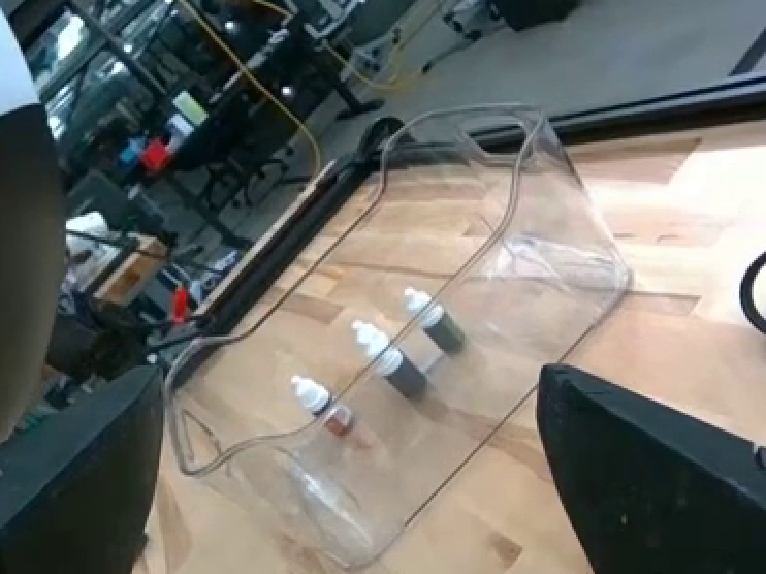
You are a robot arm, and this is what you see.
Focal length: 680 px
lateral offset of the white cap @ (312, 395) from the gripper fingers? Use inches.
0.2 inches left
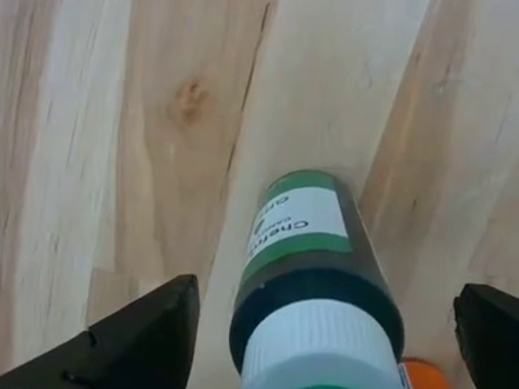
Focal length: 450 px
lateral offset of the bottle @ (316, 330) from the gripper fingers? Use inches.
0.2 inches left
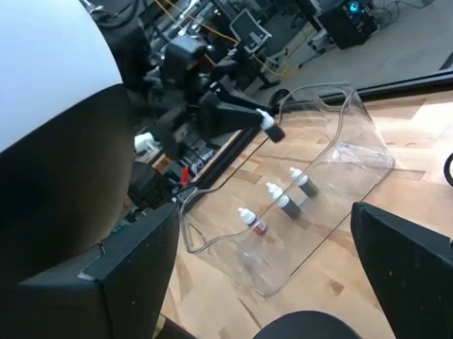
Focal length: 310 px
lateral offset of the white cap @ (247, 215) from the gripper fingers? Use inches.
0.2 inches left
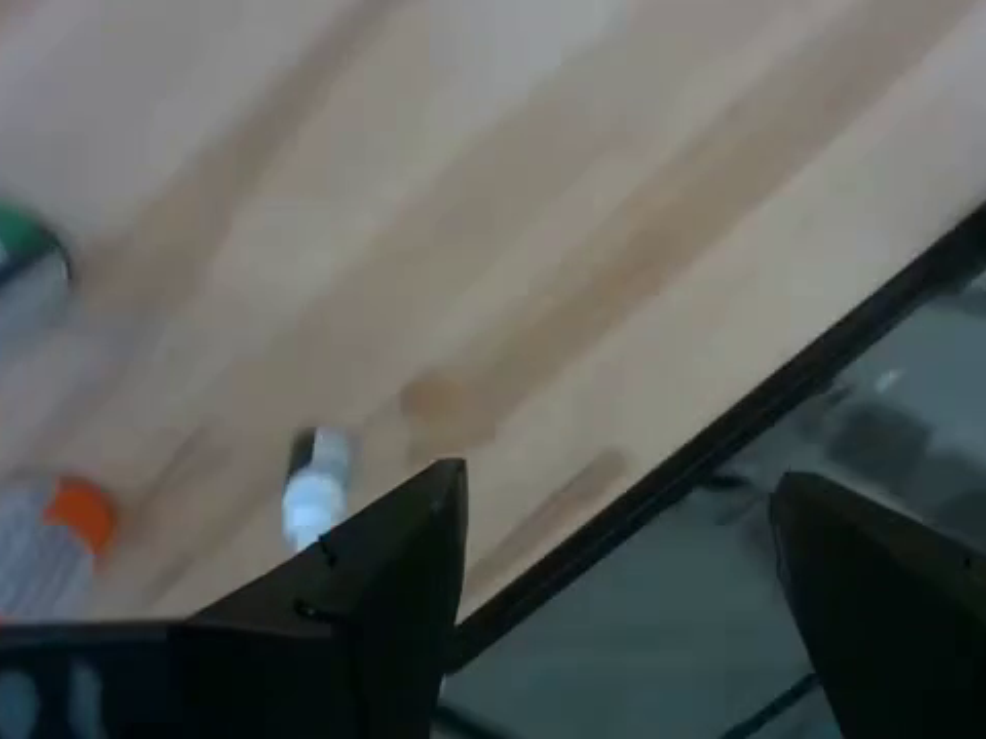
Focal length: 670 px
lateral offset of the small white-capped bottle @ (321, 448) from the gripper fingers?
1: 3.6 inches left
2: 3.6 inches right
1: 3.6 inches left
